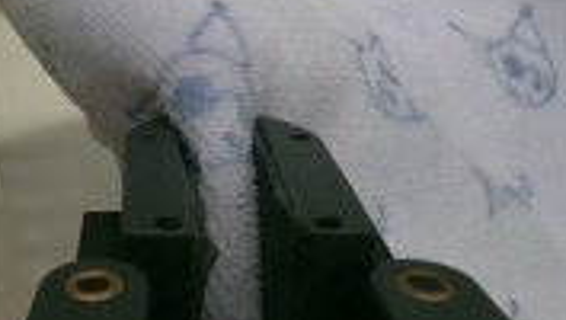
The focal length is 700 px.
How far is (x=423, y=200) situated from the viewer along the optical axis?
0.129 metres

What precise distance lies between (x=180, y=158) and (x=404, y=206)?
0.157ft

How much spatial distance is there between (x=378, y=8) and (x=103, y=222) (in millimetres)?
95

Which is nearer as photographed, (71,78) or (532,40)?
(71,78)

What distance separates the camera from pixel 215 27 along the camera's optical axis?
0.330ft

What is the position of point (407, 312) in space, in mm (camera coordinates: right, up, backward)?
(11, -14, -69)

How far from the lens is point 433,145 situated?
0.134m

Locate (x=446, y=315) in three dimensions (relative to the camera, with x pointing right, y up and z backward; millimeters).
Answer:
(14, -14, -68)

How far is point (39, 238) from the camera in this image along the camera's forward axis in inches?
9.15

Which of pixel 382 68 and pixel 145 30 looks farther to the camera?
pixel 382 68

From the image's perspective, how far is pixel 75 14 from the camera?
0.102 m

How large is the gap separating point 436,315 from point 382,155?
0.057 metres

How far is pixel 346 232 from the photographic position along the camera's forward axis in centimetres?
7.8

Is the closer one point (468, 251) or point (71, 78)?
point (71, 78)

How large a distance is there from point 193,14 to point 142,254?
40 mm

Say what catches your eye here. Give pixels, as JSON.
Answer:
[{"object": "towel", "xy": [362, 27]}]

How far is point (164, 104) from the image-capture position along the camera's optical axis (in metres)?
0.097

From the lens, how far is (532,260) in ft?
0.481
